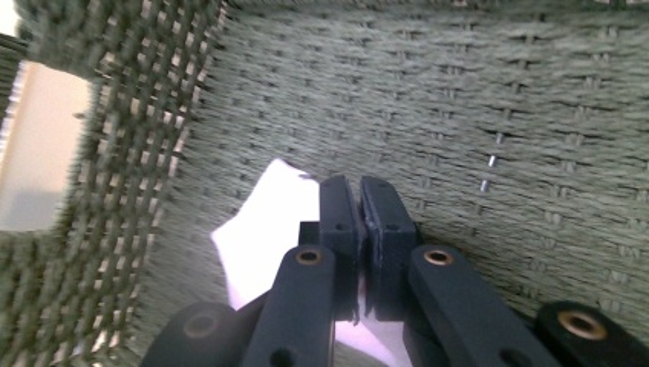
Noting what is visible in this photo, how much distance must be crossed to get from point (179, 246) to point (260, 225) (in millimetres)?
70

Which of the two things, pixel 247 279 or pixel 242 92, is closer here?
pixel 247 279

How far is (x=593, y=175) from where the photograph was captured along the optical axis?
4.88 inches

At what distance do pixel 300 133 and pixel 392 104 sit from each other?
0.177ft

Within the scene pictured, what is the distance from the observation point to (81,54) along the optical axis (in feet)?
0.53

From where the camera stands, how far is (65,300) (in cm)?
18.5

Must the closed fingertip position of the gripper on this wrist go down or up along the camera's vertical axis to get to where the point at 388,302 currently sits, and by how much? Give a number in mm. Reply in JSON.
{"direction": "down", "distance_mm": 21}

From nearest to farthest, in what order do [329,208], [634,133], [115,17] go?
[329,208], [634,133], [115,17]

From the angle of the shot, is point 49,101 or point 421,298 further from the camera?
point 49,101

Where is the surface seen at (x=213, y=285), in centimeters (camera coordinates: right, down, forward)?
(-6.6, 6.2, 20.0)

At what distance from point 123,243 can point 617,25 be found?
269mm

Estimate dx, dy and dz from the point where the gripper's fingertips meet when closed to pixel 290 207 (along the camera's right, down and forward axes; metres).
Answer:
(-0.027, 0.004, 0.065)

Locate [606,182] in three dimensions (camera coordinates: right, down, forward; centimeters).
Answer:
(10.5, 0.0, 12.2)

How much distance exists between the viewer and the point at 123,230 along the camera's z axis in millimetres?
204

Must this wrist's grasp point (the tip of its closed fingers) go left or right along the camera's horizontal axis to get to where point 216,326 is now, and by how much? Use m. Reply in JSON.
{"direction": "left", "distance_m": 0.027}

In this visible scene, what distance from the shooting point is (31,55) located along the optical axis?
0.14m

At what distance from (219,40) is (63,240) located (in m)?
0.15

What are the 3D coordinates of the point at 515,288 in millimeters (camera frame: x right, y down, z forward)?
(77, 42, 132)

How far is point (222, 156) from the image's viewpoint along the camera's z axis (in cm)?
21.0

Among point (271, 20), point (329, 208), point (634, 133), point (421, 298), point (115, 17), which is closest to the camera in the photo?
point (421, 298)

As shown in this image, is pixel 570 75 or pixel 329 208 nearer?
pixel 329 208

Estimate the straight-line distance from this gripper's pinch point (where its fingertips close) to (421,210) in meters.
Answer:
0.05

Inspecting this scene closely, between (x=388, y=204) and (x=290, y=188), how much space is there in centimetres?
9.5

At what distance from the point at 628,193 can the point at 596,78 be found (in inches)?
1.77

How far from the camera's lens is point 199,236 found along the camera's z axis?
8.26 inches

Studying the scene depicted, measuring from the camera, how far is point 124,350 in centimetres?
22.6

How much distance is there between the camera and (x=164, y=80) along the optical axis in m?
0.20
